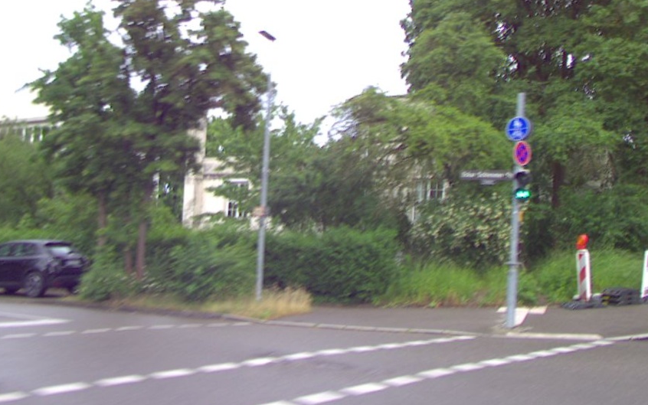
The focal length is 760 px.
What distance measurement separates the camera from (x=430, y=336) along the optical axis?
12.3 metres

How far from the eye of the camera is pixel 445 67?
23.2m

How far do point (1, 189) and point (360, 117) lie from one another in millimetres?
20321

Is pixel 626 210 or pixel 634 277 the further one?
pixel 626 210

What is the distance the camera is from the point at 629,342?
40.6ft

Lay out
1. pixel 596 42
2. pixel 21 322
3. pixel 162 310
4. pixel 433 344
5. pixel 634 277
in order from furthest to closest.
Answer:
pixel 596 42 > pixel 634 277 > pixel 162 310 > pixel 21 322 > pixel 433 344

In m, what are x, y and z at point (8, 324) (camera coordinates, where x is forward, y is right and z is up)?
(11.69, -5.09, -1.91)

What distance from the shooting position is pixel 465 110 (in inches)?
888

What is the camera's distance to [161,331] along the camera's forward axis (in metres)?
11.5

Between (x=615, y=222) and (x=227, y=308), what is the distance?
10.9 metres

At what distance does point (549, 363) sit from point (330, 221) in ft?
39.8

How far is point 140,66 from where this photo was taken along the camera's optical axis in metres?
16.6

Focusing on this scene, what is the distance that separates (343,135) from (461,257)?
417cm

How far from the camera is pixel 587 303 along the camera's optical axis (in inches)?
653

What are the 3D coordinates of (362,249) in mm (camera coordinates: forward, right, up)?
(18375, 874, -1065)

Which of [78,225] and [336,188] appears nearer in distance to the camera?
[336,188]

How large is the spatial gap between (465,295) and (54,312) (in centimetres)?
900

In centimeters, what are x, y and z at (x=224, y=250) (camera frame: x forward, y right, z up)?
(1684, -223, -104)

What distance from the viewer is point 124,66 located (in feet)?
57.4

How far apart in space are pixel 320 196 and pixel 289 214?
3.99 feet

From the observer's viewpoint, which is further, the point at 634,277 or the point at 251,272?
the point at 634,277

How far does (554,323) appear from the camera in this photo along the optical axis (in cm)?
1436

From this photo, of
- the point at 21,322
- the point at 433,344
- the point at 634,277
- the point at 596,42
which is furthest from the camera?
the point at 596,42
